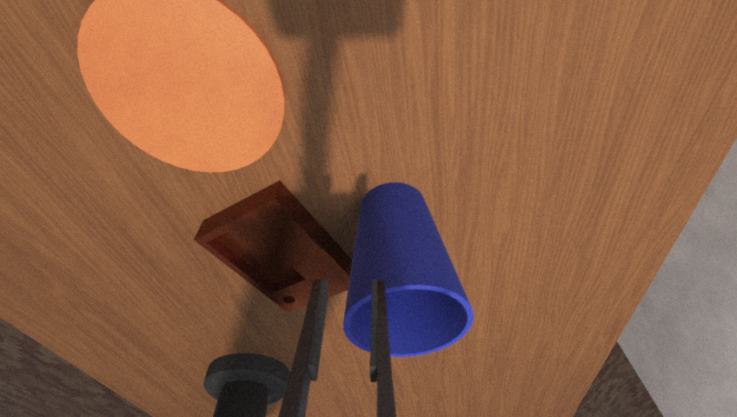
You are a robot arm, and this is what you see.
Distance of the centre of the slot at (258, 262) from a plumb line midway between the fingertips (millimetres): 104
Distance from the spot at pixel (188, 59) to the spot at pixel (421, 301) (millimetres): 182
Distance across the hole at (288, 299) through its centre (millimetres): 10
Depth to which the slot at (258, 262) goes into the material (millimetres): 9
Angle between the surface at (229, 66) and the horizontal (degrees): 0
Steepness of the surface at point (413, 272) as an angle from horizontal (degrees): 84
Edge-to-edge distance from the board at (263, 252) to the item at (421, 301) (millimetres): 27
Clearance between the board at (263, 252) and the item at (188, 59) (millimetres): 21
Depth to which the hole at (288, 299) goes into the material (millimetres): 4
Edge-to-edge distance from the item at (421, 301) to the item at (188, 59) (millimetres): 68
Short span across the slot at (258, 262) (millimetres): 33
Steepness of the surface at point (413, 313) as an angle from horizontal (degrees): 84
